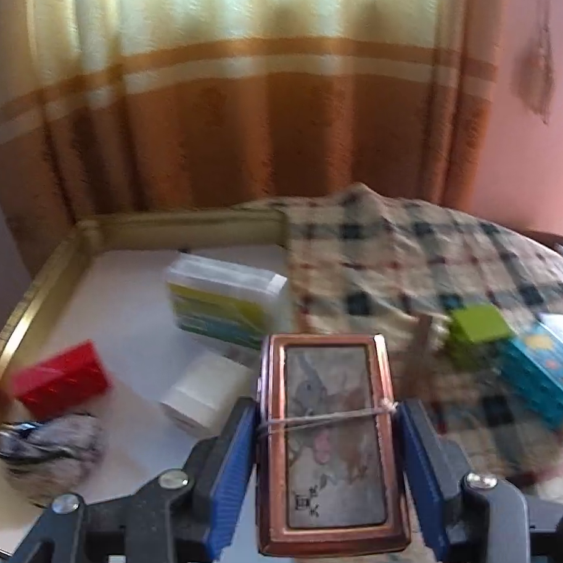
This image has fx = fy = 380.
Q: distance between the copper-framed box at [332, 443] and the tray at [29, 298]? 248mm
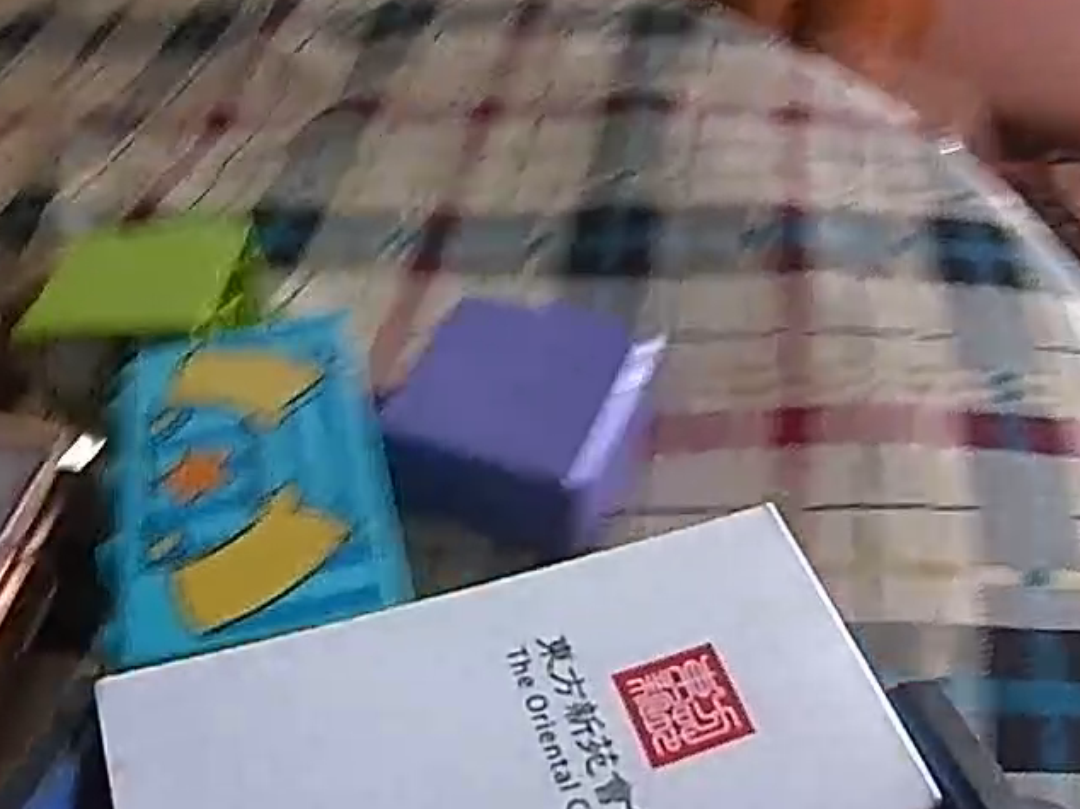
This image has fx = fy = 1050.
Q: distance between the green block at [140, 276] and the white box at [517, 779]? 133mm
